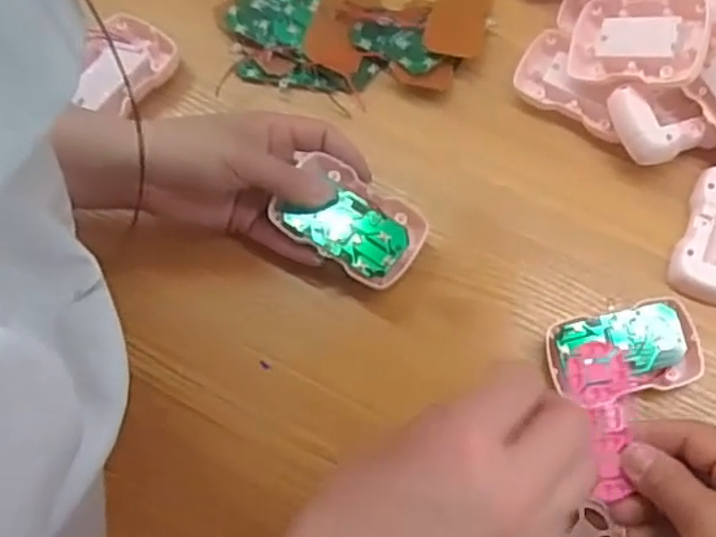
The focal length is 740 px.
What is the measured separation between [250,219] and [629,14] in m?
0.279

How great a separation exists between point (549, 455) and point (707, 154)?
0.317 metres

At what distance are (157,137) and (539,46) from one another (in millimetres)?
258

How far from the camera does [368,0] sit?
21.81 inches

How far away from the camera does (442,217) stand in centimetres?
48.9

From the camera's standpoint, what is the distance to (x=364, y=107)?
0.532 m

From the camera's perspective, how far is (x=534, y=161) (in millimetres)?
499

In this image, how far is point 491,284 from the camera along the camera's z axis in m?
0.470

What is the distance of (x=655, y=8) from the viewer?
17.87 inches

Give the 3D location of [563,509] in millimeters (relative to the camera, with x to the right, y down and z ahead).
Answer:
(74, 86, 252)

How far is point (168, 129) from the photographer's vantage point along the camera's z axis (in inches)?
18.46

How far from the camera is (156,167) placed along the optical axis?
1.547ft

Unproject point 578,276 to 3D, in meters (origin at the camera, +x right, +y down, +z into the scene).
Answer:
(0.146, 0.005, 0.467)

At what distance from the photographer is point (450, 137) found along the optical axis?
0.514 metres

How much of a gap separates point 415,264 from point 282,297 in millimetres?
88

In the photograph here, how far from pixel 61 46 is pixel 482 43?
38.9 centimetres

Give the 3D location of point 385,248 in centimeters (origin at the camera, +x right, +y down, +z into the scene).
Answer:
(1.9, -1.2, 45.9)

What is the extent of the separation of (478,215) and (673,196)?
0.437ft
